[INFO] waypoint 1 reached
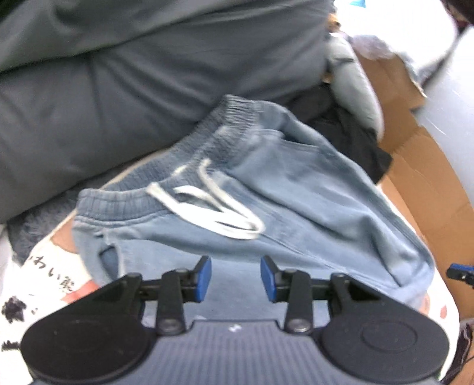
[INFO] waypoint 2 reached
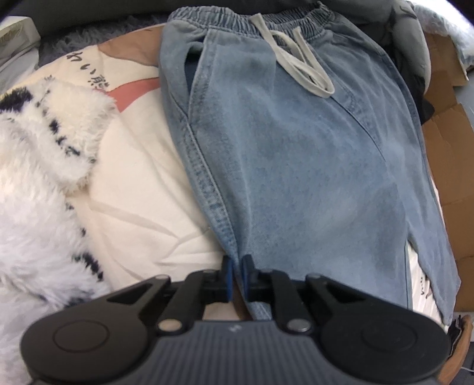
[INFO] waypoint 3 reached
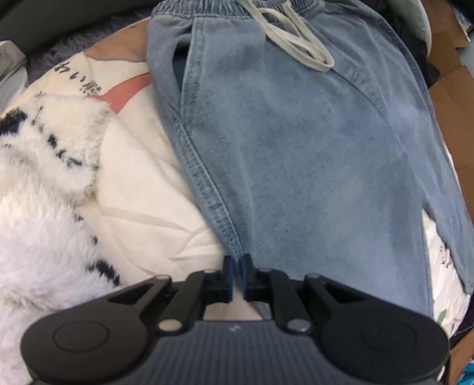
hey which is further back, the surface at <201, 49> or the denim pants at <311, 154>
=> the denim pants at <311, 154>
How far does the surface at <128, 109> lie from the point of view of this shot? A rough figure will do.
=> 0.15 metres
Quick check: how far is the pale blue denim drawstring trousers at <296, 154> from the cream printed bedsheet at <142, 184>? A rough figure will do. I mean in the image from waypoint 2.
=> 0.13 metres
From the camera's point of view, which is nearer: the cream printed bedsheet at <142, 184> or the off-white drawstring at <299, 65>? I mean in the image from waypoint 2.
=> the cream printed bedsheet
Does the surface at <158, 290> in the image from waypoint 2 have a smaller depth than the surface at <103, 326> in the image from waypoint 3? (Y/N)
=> N
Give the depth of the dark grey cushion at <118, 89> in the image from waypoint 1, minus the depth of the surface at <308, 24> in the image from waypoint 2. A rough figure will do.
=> -0.04 metres
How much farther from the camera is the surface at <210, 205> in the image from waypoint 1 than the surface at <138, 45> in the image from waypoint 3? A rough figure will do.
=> 0.12 metres
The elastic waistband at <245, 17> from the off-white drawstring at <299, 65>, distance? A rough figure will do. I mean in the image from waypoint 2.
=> 0.09 metres
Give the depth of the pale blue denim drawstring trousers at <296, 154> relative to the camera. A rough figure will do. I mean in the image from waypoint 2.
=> 0.19 metres
